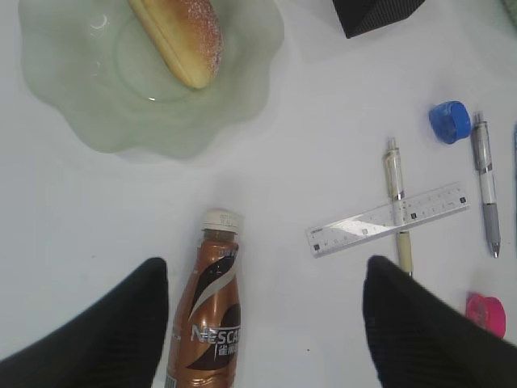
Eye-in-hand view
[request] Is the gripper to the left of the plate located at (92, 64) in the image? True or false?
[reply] False.
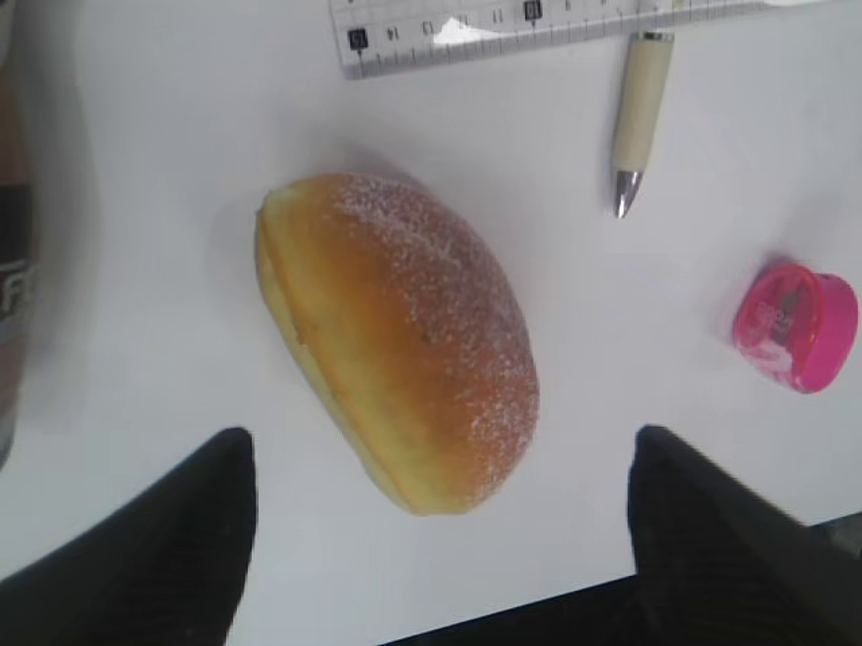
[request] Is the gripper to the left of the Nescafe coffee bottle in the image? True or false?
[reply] False.
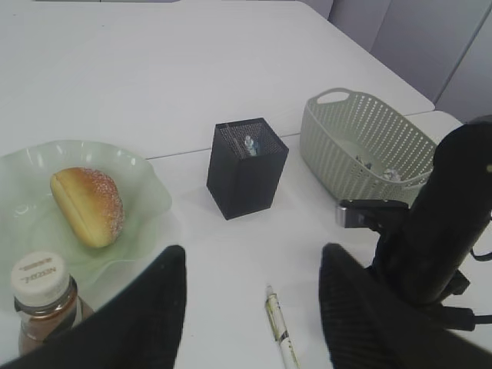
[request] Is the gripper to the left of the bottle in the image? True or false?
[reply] False.
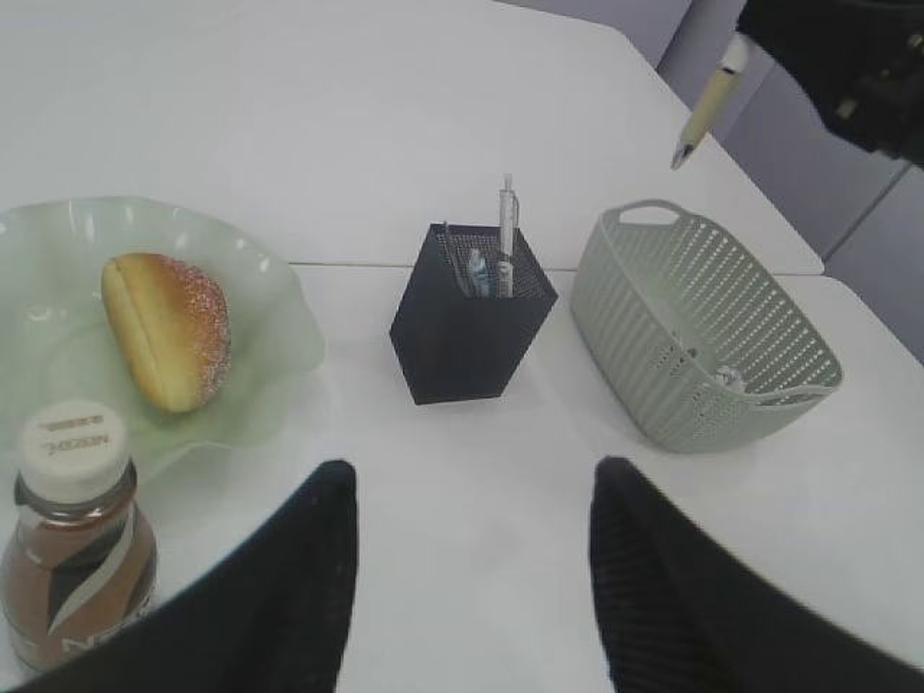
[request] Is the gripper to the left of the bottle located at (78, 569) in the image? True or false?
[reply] False.
